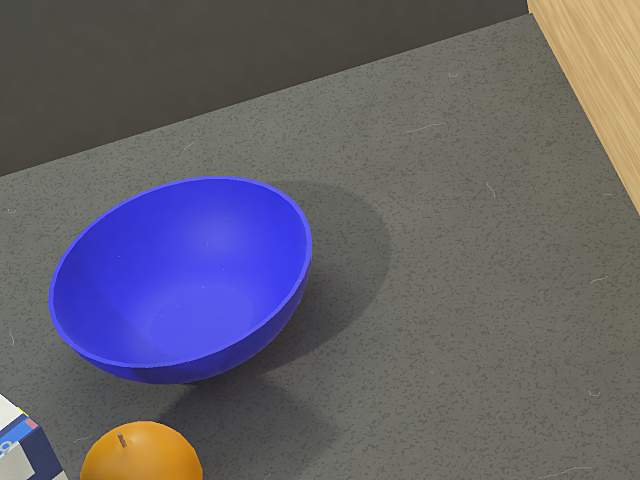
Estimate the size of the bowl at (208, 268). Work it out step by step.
Real span ≈ 16.2 cm
Edge pixels: (65, 340), (306, 220)
Apparent span = √((306 − 65)² + (340 − 220)²) = 269 px
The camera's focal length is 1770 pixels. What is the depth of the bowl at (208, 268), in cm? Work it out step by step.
Depth = focal length × real span ÷ apparent span = 1770 × 16.2 ÷ 269 = 106.6 cm
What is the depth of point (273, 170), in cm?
120.6
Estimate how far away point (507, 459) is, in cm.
97.2
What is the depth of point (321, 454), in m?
1.006
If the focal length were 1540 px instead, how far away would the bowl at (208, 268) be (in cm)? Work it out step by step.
Depth = focal length × real span ÷ apparent span = 1540 × 16.2 ÷ 269 = 92.7 cm
